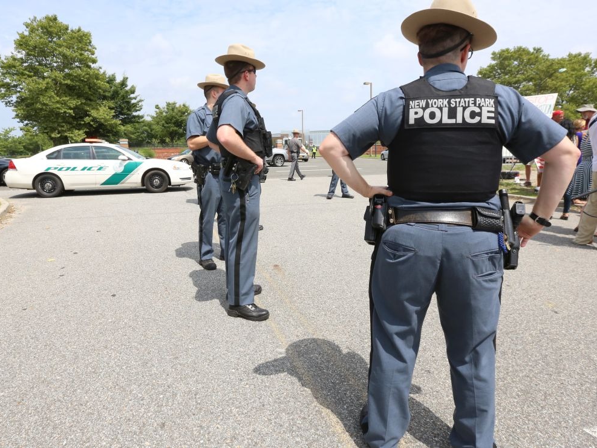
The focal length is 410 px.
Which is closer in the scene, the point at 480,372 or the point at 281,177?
the point at 480,372

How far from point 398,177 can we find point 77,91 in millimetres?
39278

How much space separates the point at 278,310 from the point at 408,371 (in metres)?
1.90

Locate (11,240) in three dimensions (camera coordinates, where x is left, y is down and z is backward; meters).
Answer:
(4.51, 0.25, -6.15)

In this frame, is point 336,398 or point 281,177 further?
point 281,177

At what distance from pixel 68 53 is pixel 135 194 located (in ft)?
91.4

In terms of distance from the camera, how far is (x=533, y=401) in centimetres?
232

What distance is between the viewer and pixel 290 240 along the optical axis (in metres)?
6.16

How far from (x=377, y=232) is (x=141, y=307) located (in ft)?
8.47

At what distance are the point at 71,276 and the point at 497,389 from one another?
4.22 m

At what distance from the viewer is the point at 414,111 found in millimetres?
1633

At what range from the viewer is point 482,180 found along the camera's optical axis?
1674mm

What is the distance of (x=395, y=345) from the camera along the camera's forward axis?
177cm

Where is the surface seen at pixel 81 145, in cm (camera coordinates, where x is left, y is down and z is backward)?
(604, -218, -1101)

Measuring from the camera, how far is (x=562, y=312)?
3.54 meters

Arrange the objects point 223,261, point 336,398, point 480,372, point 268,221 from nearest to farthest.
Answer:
point 480,372
point 336,398
point 223,261
point 268,221

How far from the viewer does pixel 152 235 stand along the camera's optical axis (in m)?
6.44

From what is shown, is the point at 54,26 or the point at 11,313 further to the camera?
the point at 54,26

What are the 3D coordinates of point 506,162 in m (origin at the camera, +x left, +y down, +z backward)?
(-9.30, -2.75, -18.68)

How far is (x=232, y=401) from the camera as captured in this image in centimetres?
227

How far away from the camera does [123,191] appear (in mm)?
12307

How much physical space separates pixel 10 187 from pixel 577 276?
512 inches

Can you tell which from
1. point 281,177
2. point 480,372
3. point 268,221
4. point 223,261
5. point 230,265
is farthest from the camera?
point 281,177
